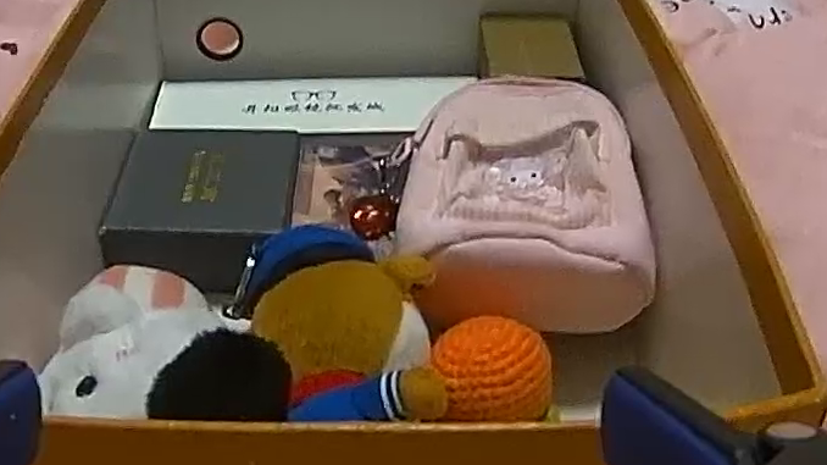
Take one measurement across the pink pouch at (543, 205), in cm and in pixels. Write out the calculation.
Real size: about 9.0 cm
Edge pixels: (400, 205), (643, 205)
Size in the image = 643 - 400 = 243 px
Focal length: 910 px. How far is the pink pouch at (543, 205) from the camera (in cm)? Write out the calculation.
Distance from the camera = focal length * real size / size in the image = 910 * 9.0 / 243 = 33.7 cm
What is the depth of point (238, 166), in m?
0.395
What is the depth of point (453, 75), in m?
0.465
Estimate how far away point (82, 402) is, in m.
0.238
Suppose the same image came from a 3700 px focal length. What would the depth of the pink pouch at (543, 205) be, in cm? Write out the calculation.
Distance from the camera = focal length * real size / size in the image = 3700 * 9.0 / 243 = 137.0 cm
